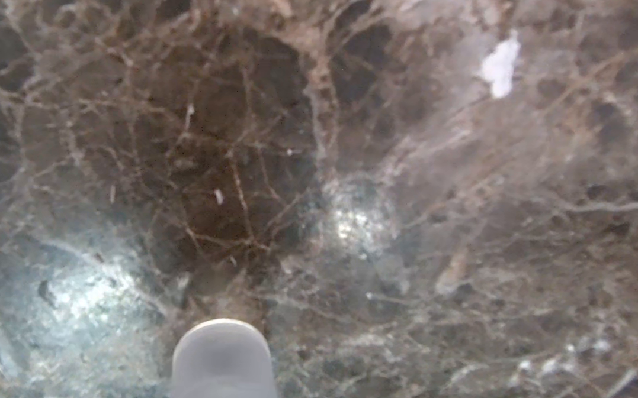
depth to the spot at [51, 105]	2.7in
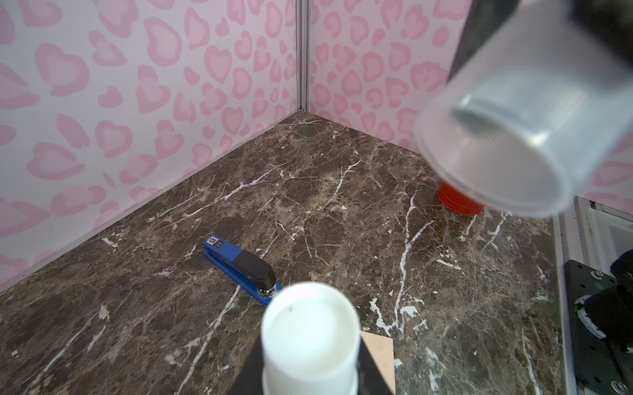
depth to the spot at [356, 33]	23.8in
